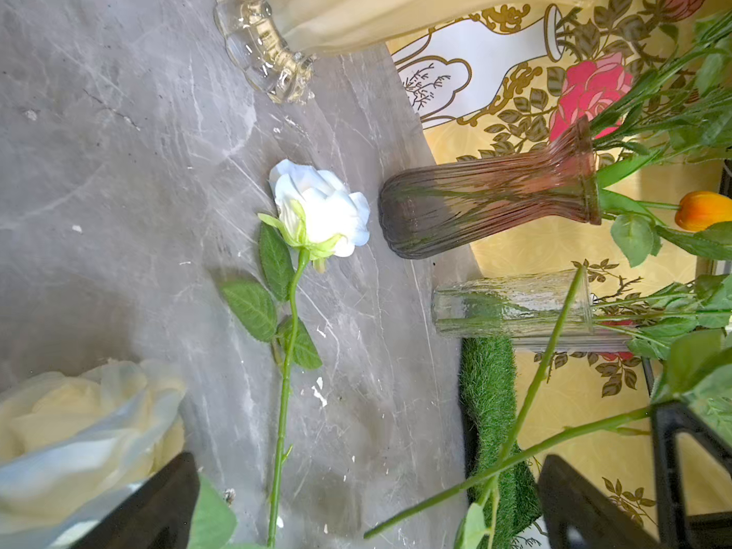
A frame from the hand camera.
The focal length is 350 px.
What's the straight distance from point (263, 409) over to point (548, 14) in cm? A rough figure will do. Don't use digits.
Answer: fifty-five centimetres
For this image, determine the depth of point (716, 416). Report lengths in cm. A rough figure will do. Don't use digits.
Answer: thirty-eight centimetres
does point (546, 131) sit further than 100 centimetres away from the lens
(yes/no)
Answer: no
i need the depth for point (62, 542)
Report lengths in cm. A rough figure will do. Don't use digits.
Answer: eleven centimetres
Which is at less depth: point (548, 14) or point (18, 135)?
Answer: point (18, 135)
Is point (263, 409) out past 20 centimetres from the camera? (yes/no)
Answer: yes
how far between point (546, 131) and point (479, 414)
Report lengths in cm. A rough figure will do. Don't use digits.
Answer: forty-three centimetres
